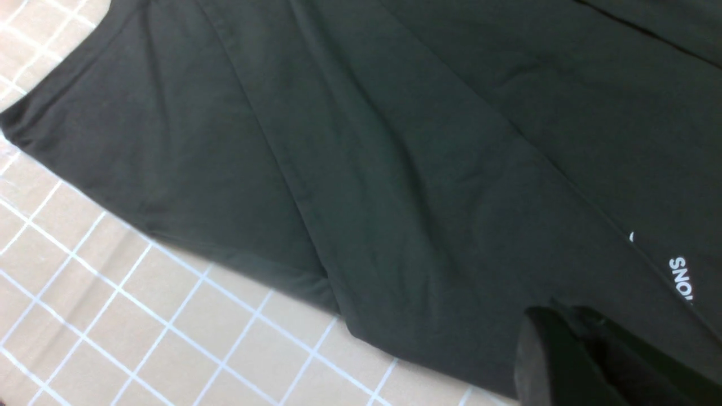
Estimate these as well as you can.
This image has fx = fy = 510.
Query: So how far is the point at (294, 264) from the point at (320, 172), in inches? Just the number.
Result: 2.8
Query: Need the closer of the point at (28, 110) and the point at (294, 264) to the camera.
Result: point at (294, 264)
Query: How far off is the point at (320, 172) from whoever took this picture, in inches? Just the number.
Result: 14.8
